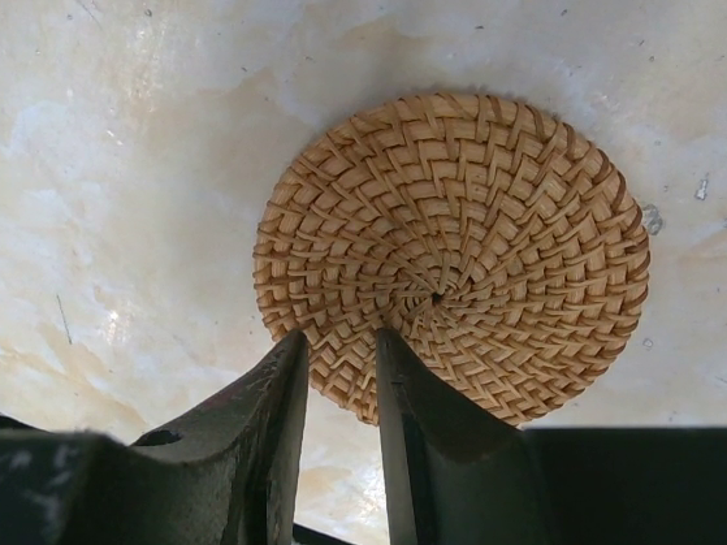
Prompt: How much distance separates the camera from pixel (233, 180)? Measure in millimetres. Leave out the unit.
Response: 139

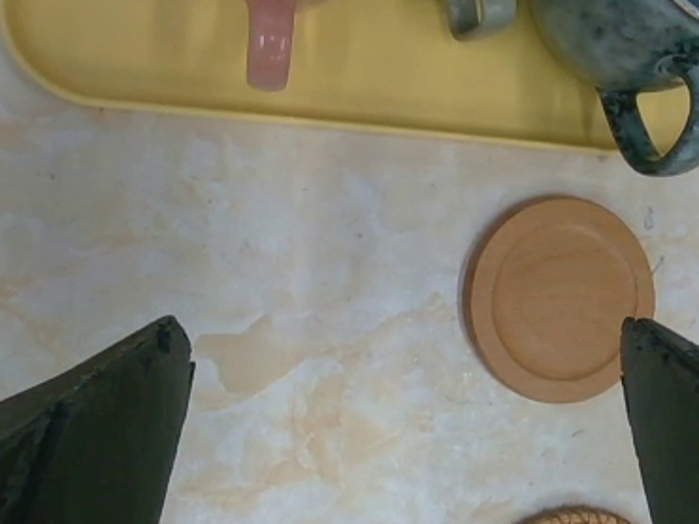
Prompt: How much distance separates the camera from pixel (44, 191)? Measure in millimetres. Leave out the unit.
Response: 278

